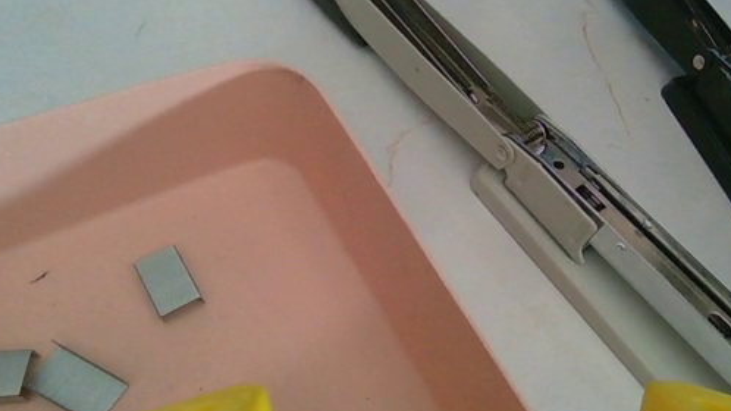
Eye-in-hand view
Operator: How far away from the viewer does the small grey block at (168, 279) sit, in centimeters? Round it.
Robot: 17 cm.
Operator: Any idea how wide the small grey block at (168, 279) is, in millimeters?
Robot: 12 mm.
